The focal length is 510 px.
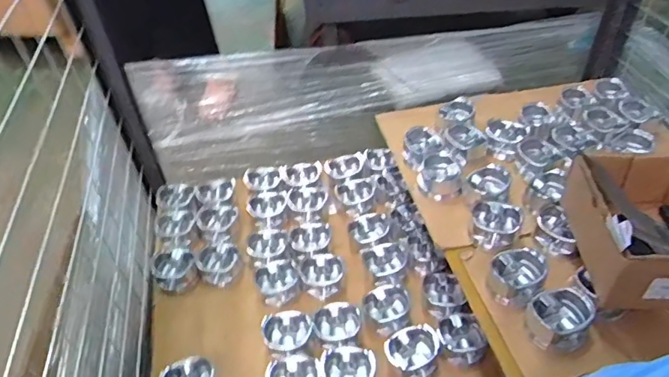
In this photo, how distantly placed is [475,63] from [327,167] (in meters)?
0.482

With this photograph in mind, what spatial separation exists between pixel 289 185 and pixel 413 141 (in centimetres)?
27.0

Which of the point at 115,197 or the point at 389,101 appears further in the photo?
the point at 389,101

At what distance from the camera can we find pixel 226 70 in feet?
3.059

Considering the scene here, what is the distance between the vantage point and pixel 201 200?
3.142 feet

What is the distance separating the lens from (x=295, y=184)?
1027 mm

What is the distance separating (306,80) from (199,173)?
326 millimetres

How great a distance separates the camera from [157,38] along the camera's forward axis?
4.742ft

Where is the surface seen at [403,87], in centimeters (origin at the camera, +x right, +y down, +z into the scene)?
(14.3, -21.0, 105.3)

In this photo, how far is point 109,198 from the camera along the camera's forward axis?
760 mm

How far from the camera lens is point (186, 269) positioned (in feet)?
2.843

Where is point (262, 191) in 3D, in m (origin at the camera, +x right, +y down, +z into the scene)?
(-0.141, 0.005, 0.999)

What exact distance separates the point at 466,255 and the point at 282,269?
311 mm

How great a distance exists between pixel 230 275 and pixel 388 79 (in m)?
0.497

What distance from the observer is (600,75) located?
105.4 cm

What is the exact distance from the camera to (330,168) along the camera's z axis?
1.026 meters

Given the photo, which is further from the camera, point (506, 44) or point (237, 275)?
point (506, 44)

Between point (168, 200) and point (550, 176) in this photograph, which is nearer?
point (550, 176)

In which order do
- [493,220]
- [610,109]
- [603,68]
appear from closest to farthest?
[493,220], [610,109], [603,68]

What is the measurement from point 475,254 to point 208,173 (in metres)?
0.610

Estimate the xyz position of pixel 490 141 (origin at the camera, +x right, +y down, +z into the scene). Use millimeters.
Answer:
(280, -84, 905)

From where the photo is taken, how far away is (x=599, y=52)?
1.042 meters

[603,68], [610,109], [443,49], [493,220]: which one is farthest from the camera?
[443,49]
